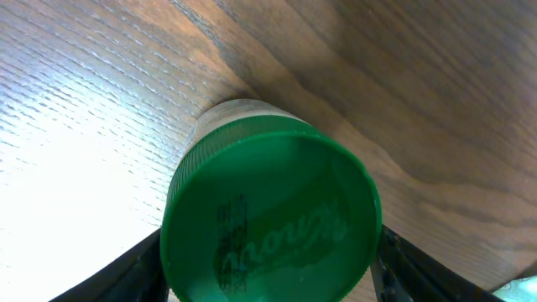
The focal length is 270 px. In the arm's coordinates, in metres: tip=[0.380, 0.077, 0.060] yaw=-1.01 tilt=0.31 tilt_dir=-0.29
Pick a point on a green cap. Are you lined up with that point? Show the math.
Green cap: at (273, 221)
Where the gripper would land: (265, 249)
Error right in the picture ≈ -0.001 m
Error up in the picture ≈ 0.016 m
Picture right, in the arm's axes = (cos(yaw), sin(yaw)) = (cos(-1.01), sin(-1.01)) = (0.532, -0.847)
Picture up, in the arm's axes = (-sin(yaw), cos(yaw)) = (0.847, 0.532)
Move = error right × picture right + error up × picture up = -0.001 × (0.532, -0.847) + 0.016 × (0.847, 0.532) = (0.013, 0.009) m
New position = tip + move = (0.380, 0.077) + (0.013, 0.009) = (0.393, 0.086) m
Length of the move = √(0.013² + 0.009²) = 0.016 m
Lined up (within 0.02 m)? 0.016 < 0.02, so yes
